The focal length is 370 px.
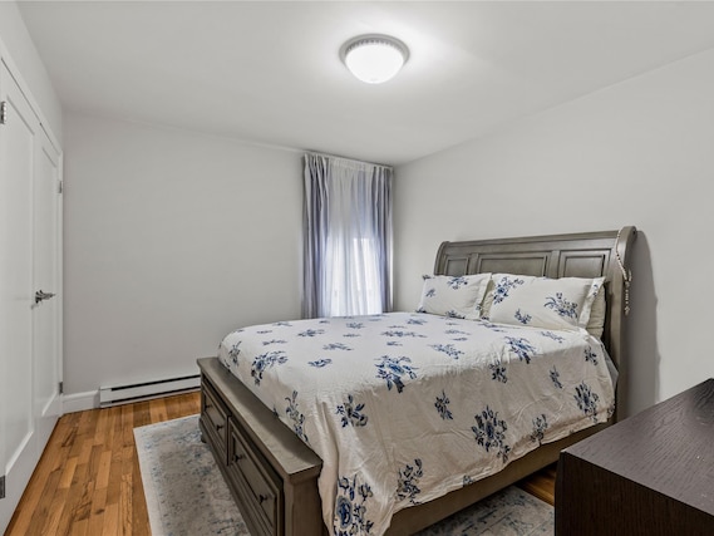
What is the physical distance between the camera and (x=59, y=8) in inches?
71.2

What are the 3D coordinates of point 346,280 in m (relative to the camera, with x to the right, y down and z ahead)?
(-0.12, 0.15, 4.28)

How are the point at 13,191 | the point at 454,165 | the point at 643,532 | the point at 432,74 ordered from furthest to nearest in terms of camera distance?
the point at 454,165 → the point at 432,74 → the point at 13,191 → the point at 643,532

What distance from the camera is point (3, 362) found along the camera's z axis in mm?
1534

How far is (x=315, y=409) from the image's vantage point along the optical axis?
4.35 feet

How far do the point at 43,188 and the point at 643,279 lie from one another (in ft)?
12.9

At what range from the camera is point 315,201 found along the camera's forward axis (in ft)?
13.2

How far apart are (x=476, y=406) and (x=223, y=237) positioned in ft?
9.33

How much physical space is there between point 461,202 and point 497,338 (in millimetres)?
2036

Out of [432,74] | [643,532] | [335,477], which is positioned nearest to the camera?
[643,532]

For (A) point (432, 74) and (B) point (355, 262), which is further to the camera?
(B) point (355, 262)

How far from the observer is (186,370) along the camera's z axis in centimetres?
342

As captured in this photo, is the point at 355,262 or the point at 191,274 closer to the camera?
the point at 191,274

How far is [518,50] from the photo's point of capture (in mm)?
2181

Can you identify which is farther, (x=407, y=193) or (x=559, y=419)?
(x=407, y=193)

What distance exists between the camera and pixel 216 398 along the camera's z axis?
2.10m

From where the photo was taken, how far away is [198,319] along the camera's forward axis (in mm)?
3479

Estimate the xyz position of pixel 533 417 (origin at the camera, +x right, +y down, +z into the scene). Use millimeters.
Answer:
(862, 730, 1817)

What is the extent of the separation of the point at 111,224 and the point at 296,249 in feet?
5.57

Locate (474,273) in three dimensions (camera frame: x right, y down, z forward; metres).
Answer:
(1.08, 0.05, 3.42)

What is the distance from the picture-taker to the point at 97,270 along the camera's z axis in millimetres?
3060

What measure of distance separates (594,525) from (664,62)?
9.15 ft

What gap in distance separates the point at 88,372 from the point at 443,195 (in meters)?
3.68
